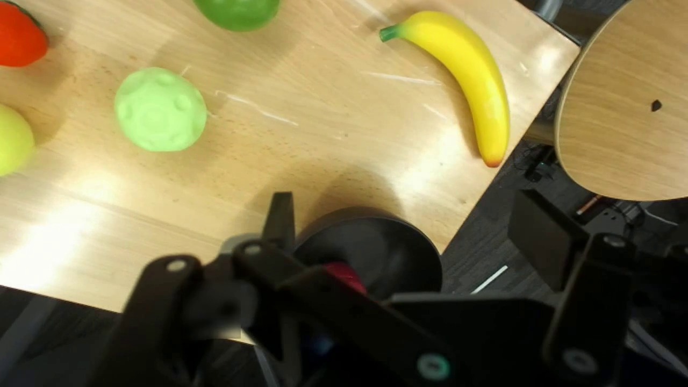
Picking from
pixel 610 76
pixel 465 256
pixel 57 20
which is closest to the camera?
pixel 57 20

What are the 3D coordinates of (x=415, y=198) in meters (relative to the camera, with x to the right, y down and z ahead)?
(0.077, 0.003, 0.431)

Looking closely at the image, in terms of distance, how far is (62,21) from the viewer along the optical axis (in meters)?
0.321

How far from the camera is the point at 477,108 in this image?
1.220 ft

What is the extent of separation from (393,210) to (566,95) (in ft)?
1.069

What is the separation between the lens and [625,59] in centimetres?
55.8

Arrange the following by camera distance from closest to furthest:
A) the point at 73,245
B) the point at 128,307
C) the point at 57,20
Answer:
the point at 128,307, the point at 57,20, the point at 73,245

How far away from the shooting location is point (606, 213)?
5.319ft

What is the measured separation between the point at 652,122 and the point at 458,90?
41.9cm

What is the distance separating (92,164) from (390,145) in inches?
11.16

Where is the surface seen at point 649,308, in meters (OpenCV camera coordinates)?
(0.083, 0.031, 0.108)

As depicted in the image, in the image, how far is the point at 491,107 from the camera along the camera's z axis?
36.5 centimetres

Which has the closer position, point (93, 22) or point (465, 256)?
point (93, 22)

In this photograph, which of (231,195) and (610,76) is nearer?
(231,195)

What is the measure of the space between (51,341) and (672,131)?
1759 millimetres

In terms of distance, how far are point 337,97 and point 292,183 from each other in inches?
3.78

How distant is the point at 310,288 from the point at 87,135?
0.358m

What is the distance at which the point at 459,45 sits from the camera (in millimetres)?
341

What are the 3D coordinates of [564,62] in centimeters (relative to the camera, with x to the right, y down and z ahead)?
(22.4, -13.6, 40.3)

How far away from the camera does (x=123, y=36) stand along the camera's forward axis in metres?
0.331

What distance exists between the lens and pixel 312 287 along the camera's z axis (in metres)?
0.088

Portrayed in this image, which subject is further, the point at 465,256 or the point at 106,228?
the point at 465,256

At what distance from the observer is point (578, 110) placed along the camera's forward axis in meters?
0.571
